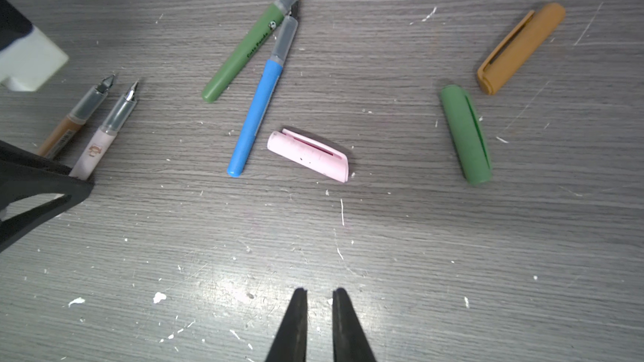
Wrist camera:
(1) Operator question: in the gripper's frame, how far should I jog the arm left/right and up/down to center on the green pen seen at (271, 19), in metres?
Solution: 0.039 metres to the left, 0.089 metres up
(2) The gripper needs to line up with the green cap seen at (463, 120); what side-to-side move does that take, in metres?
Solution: 0.083 metres to the right
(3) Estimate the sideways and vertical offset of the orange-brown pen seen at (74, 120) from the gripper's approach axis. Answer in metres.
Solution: 0.201 metres to the left, 0.022 metres up
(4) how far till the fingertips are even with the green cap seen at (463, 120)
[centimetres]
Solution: 8.4 centimetres
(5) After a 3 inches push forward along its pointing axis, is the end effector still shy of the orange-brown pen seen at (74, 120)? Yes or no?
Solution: yes
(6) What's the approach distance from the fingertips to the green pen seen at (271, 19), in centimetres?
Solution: 13.5 centimetres
